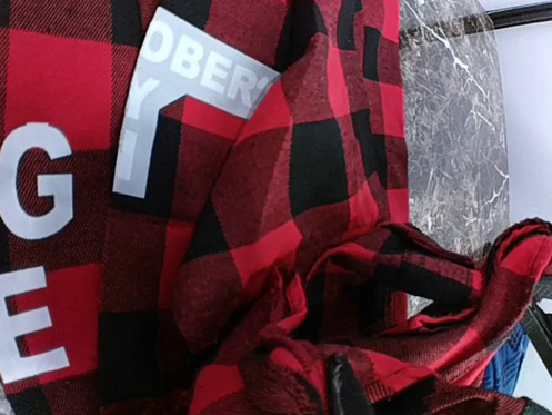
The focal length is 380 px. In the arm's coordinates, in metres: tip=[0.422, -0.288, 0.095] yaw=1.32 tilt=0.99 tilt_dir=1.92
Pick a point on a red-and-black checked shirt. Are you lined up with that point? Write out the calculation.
Red-and-black checked shirt: pixel (223, 295)
Spot straight below the gripper: (237, 342)
Offset right in the image ≈ 0.004 m
Offset up in the image ≈ 0.013 m
Image right, in the arm's axes = (cos(yaw), sin(yaw)) = (cos(1.32), sin(1.32)) = (0.248, 0.969)
Image up, in the arm's axes = (-sin(yaw), cos(yaw)) = (-0.969, 0.248)
Move = offset right × image right + offset up × image up = 0.004 × (0.248, 0.969) + 0.013 × (-0.969, 0.248) = (-0.012, 0.007) m
Goal = tip + move = (0.422, -0.288) + (-0.012, 0.007) = (0.410, -0.281) m
Length of the move = √((-0.012)² + 0.007²) = 0.014 m
Lined up (within 0.02 m)? 0.014 < 0.02, so yes
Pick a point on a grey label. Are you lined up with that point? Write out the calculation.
Grey label: pixel (181, 62)
Spot straight below the gripper: (237, 342)
Offset right in the image ≈ -0.002 m
Offset up in the image ≈ 0.100 m
Image right, in the arm's axes = (cos(yaw), sin(yaw)) = (cos(1.32), sin(1.32)) = (0.248, 0.969)
Image up, in the arm's axes = (-sin(yaw), cos(yaw)) = (-0.969, 0.248)
Move = offset right × image right + offset up × image up = -0.002 × (0.248, 0.969) + 0.100 × (-0.969, 0.248) = (-0.097, 0.023) m
Goal = tip + move = (0.422, -0.288) + (-0.097, 0.023) = (0.325, -0.265) m
Length of the move = √((-0.097)² + 0.023²) = 0.100 m
Lined up (within 0.02 m)? 0.100 ≥ 0.02, so no
